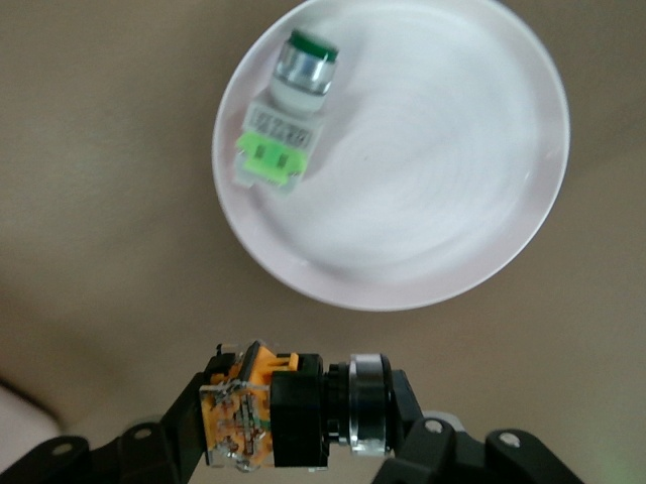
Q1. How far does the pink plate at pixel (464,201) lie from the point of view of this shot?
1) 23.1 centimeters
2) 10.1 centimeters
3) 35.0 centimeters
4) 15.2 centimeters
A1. 1)

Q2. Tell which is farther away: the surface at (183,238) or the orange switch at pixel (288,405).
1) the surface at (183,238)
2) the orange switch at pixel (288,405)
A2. 1)

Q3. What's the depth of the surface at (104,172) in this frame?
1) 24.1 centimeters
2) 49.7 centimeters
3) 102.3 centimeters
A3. 1)

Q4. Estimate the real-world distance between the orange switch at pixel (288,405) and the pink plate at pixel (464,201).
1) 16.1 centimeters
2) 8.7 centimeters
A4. 1)

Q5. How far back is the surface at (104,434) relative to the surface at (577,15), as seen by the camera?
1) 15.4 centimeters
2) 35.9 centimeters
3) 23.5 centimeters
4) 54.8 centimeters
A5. 3)

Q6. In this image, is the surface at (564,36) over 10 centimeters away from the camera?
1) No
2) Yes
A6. 2)

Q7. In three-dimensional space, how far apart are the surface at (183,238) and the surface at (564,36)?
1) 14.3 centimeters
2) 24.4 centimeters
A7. 2)

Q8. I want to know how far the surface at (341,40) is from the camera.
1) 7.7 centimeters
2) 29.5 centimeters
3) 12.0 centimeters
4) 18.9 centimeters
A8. 4)

